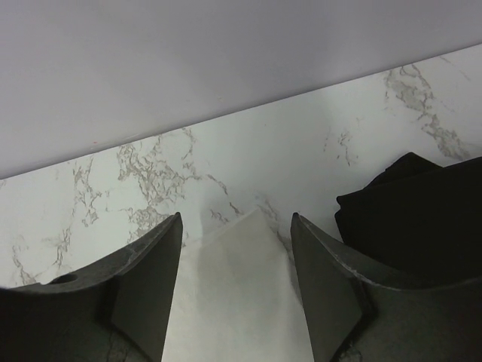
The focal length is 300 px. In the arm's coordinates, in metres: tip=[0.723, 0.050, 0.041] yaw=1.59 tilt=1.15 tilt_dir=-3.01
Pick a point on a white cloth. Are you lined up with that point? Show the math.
White cloth: at (236, 311)
Going straight down, the gripper lands at: (243, 226)
Gap right in the picture: about -0.005 m
Gap up in the picture: about -0.045 m
Picture right, in the arm's axes = (cos(yaw), sin(yaw)) = (cos(1.59), sin(1.59)) = (-0.019, 1.000)
Picture up, in the arm's axes = (-sin(yaw), cos(yaw)) = (-1.000, -0.019)
Move = gap right * picture right + gap up * picture up = -0.005 * (-0.019, 1.000) + (-0.045) * (-1.000, -0.019) = (0.045, -0.004) m
Goal = tip + move = (0.723, 0.050) + (0.045, -0.004) = (0.768, 0.046) m
Length of the move = sqrt(0.045^2 + (-0.004)^2) = 0.045 m
Lined up (within 0.02 m)? 0.045 >= 0.02, so no
